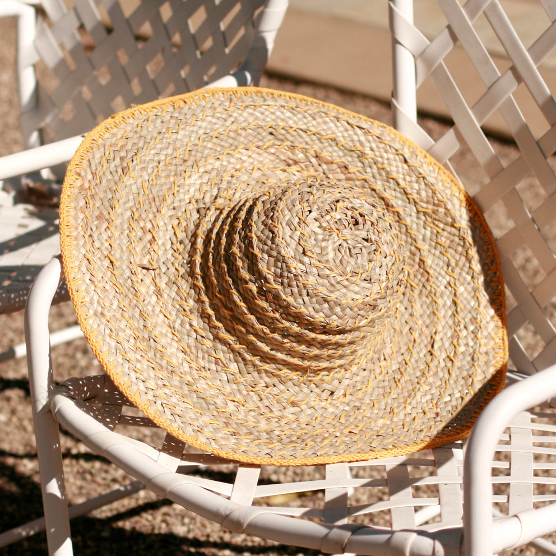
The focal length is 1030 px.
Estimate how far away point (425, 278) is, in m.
1.028
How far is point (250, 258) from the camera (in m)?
0.933
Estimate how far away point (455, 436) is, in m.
0.958
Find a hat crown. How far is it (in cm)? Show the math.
Pixel: (305, 273)
Edge pixels: (201, 263), (404, 280)
Size in the image = √((404 - 201)² + (280 - 263)²) = 204 px
Actual size ≈ 18.6 cm
Depth = focal length × actual size / size in the image = 1030 × 18.6 / 204 = 93.9 cm
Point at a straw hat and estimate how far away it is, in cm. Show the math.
Pixel: (282, 279)
Edge pixels: (66, 182), (504, 377)
Size in the image = √((504 - 66)² + (377 - 182)²) = 479 px
Actual size ≈ 45.0 cm
Depth = focal length × actual size / size in the image = 1030 × 45.0 / 479 = 96.8 cm
